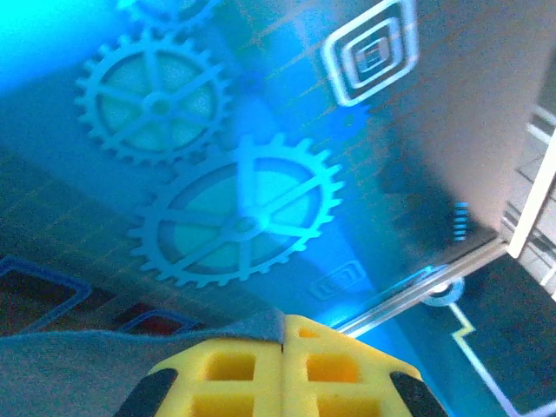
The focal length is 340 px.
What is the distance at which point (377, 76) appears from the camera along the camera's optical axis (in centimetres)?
34.8

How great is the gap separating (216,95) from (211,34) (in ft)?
0.172

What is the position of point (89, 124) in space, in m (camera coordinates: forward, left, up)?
(0.274, 0.154, 0.068)

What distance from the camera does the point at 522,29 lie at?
1.222 ft

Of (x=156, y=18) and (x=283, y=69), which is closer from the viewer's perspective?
(x=156, y=18)

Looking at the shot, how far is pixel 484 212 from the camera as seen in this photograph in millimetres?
725

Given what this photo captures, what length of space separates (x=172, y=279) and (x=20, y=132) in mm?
278

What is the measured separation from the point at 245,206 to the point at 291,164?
0.079 metres

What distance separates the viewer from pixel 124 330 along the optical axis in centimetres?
52.9

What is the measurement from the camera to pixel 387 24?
30.8 cm

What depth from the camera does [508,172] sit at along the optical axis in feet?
2.056

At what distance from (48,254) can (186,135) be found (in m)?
0.202

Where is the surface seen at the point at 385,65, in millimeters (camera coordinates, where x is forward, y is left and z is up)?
(342, -109, 145)

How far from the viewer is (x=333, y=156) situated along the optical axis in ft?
1.364

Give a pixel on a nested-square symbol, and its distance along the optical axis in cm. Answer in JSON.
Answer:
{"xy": [371, 53], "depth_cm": 32.5}

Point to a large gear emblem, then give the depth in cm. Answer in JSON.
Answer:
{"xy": [243, 221], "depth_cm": 44.3}

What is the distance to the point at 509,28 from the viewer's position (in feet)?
1.193

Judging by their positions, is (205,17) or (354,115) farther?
(354,115)

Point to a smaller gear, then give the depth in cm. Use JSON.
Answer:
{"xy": [157, 104], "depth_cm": 28.4}

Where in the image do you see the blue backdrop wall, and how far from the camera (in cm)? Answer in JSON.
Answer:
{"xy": [287, 112], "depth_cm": 34.1}

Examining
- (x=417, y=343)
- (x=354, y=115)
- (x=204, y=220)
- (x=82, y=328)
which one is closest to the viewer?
(x=354, y=115)
